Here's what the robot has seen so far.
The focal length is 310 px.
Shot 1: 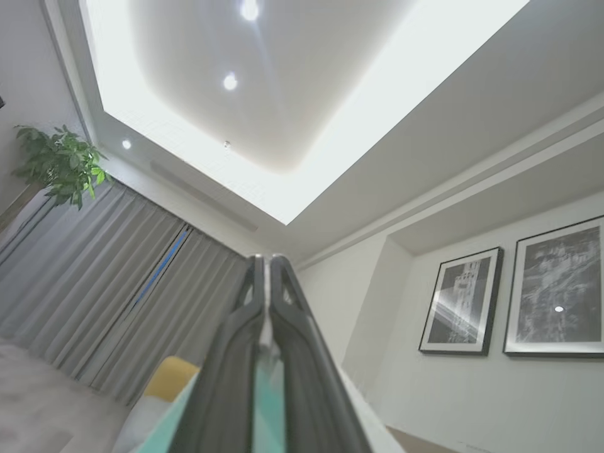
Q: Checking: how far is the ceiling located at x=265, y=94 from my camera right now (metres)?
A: 2.2
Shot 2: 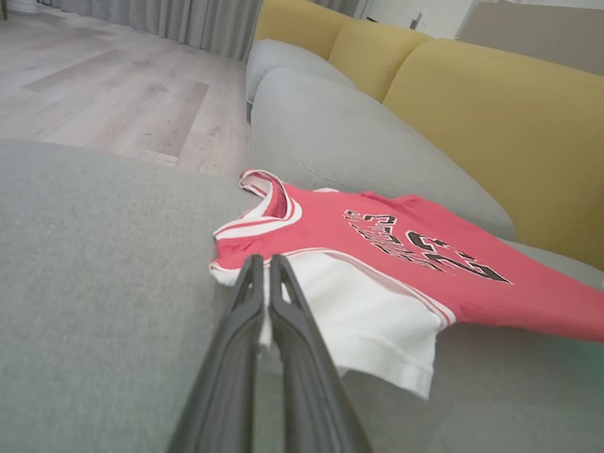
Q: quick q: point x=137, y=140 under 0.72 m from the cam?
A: No
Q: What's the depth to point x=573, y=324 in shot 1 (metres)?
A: 1.2
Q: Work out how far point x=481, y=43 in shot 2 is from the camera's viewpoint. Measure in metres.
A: 1.5
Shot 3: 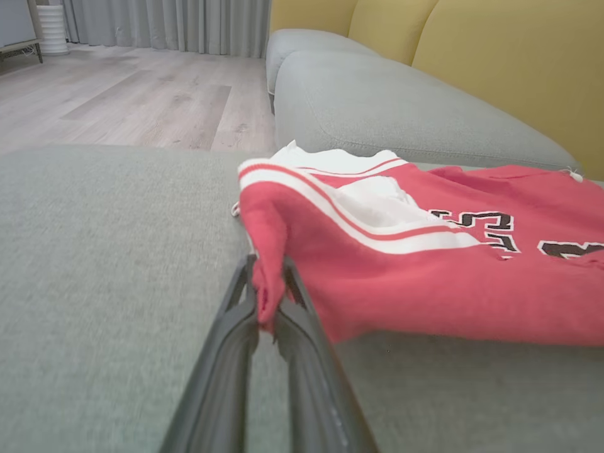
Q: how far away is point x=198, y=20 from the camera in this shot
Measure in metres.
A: 3.0
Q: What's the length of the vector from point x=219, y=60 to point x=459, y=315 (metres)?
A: 3.3
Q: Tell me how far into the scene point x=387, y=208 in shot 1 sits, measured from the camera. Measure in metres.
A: 2.6
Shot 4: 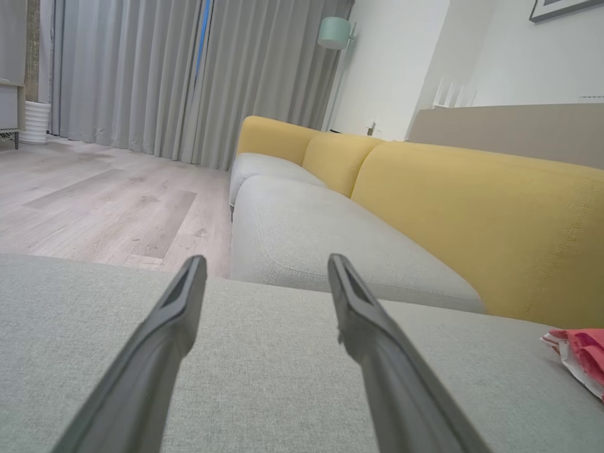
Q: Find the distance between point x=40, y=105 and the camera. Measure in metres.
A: 2.4
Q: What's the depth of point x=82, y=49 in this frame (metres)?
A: 2.9
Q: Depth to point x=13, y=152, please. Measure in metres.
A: 2.0
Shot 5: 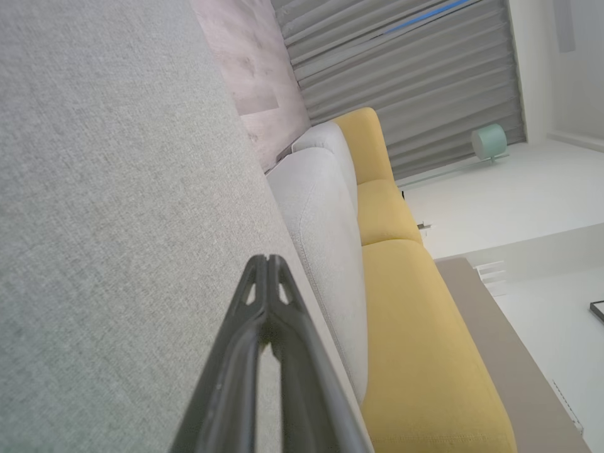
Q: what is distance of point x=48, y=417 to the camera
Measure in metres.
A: 0.1
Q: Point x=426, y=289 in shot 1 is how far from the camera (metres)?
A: 2.1
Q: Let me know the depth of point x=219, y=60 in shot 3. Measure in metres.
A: 2.9
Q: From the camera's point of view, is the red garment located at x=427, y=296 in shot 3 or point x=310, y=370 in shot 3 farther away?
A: red garment located at x=427, y=296 in shot 3
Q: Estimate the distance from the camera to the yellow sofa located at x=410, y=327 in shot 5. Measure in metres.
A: 1.1
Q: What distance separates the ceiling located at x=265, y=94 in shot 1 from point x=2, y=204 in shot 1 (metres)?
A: 2.5
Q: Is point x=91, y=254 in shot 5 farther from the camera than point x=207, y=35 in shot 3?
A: No
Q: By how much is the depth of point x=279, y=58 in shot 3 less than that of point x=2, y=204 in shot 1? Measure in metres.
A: 0.8
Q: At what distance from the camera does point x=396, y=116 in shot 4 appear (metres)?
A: 2.1
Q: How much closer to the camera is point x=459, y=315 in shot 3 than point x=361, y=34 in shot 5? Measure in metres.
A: 3.1
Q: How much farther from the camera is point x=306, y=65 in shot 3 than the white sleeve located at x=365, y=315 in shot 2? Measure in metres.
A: 0.9
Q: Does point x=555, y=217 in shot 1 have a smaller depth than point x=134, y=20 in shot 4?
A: Yes
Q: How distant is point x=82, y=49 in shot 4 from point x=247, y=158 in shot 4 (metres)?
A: 2.4
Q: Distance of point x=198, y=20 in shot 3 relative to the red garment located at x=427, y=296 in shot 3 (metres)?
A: 3.7
